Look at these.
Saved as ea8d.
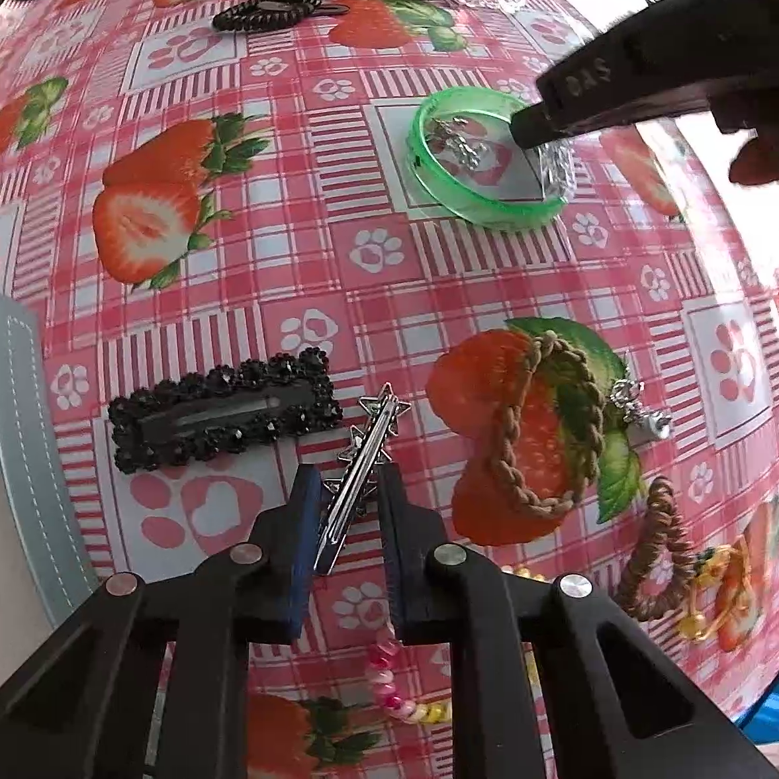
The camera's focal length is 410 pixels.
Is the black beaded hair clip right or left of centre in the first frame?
left
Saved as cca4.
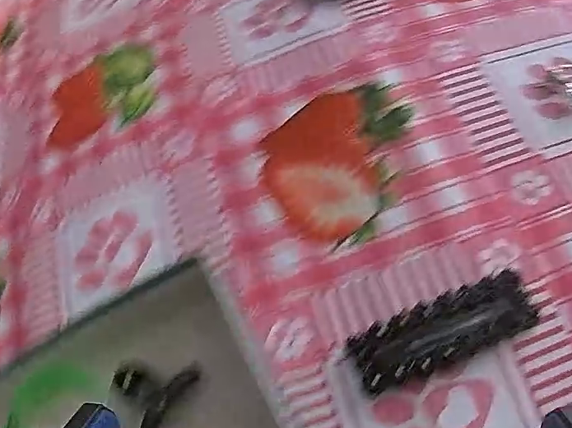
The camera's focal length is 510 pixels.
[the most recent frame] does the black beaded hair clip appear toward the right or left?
right
